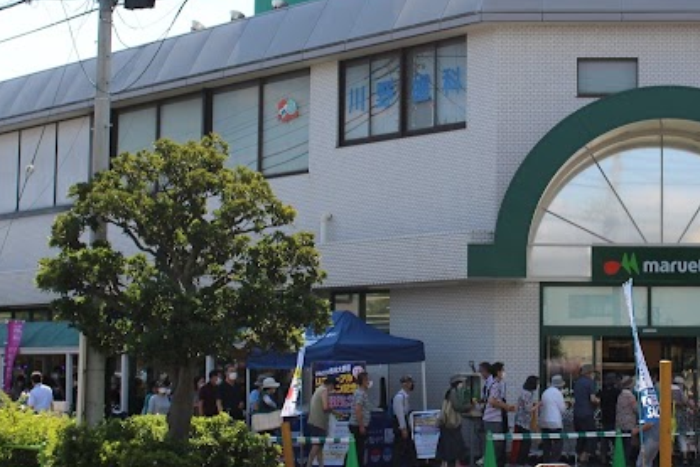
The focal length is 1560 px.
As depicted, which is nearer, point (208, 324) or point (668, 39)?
point (208, 324)

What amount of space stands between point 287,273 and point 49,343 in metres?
17.2

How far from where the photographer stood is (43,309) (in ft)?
130

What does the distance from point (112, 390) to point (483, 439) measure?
9.45 meters

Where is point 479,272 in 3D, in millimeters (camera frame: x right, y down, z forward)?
(2191, 657, 26372)

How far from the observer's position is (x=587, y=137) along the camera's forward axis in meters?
26.5

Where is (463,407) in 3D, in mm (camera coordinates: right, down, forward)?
(1836, 2818, 25461)

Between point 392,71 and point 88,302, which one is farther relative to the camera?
point 392,71

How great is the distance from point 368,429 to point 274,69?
8973 millimetres

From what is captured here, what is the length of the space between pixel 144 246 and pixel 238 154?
1487 cm

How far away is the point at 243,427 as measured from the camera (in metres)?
18.2

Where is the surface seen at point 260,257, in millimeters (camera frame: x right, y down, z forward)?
(-1032, 271, 18305)

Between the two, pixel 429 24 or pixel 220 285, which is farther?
pixel 429 24

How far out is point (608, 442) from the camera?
85.0 feet

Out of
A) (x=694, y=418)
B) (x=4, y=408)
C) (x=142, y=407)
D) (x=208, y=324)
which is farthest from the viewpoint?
(x=142, y=407)

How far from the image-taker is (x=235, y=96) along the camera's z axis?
33534mm

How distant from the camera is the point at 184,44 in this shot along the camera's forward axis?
3435cm

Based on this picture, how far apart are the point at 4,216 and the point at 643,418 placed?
964 inches

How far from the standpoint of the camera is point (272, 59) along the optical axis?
3123 centimetres

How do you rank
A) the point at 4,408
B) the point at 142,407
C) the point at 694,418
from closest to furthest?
the point at 4,408, the point at 694,418, the point at 142,407

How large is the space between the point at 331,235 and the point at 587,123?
6.28 m

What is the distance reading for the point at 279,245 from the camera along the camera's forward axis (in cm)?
1839

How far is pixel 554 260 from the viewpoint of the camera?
1065 inches
